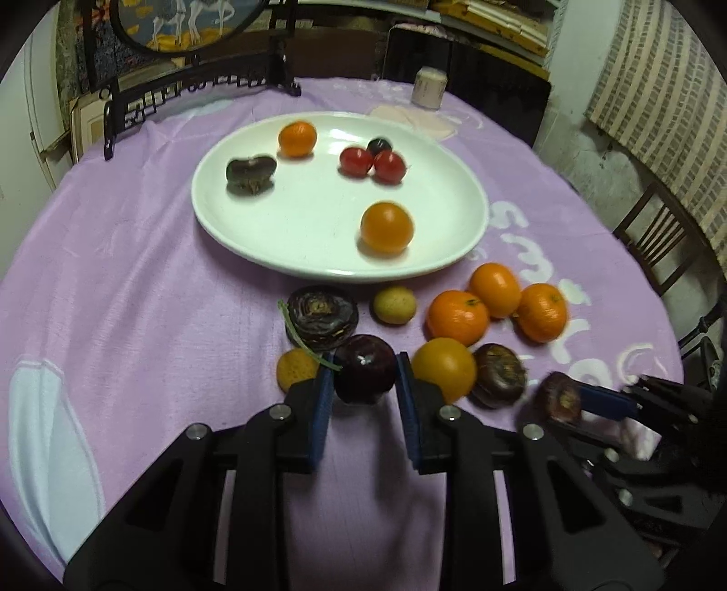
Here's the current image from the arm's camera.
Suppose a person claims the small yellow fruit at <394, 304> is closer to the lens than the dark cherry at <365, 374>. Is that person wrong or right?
Wrong.
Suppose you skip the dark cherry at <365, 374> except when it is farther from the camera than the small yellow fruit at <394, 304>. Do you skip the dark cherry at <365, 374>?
Yes.
